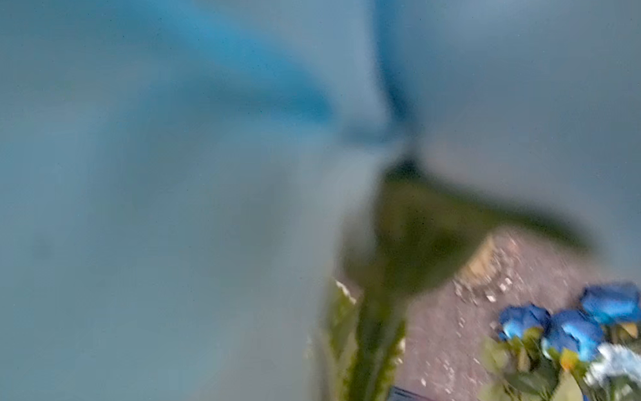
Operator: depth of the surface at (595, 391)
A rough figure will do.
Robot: 17 in or so.
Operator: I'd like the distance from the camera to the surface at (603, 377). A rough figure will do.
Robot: 17 in from the camera.
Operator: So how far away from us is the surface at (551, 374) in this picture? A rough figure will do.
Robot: I'd estimate 18 in.
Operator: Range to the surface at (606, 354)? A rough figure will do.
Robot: Depth: 17 in.
